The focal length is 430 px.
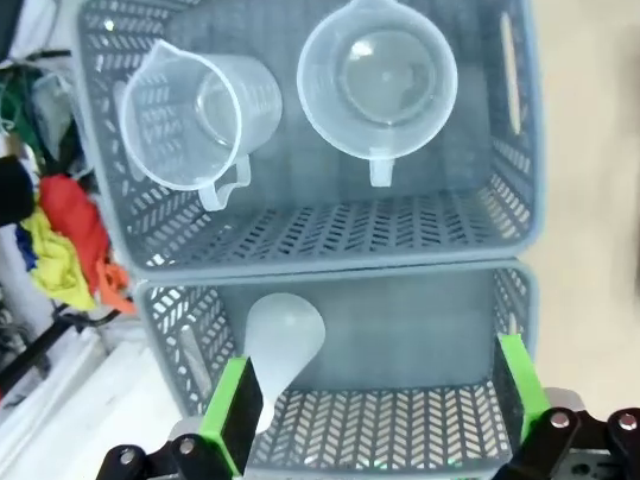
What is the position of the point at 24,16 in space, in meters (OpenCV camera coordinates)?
(-1.241, -0.924, 1.317)

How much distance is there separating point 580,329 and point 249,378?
16.03 inches

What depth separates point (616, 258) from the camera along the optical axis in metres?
0.364

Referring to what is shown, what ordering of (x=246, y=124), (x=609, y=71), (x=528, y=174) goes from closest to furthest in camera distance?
(x=528, y=174)
(x=246, y=124)
(x=609, y=71)

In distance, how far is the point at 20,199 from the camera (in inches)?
45.89

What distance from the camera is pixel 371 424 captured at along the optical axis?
0.420 meters

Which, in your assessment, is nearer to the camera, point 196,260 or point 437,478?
point 196,260

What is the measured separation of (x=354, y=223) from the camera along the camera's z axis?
33.6 centimetres

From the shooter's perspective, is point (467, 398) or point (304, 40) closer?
point (304, 40)

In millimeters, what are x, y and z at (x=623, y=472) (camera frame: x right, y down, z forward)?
(66, 51, 68)

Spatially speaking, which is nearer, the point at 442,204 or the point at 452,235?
the point at 452,235

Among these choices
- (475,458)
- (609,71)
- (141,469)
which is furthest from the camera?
(475,458)

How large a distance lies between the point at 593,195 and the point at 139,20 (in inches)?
17.21

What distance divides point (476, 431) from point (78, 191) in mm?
1452

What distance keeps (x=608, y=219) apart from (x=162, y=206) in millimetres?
417

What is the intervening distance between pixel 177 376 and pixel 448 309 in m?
0.269

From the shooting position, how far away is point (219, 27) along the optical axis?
35.1 centimetres

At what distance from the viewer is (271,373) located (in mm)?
362

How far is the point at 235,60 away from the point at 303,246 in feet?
0.498

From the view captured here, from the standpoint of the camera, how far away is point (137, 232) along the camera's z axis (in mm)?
326

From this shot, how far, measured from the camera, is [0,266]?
1823 millimetres

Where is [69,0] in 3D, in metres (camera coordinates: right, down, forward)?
(-0.959, -0.901, 1.260)

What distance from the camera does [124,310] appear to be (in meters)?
1.490
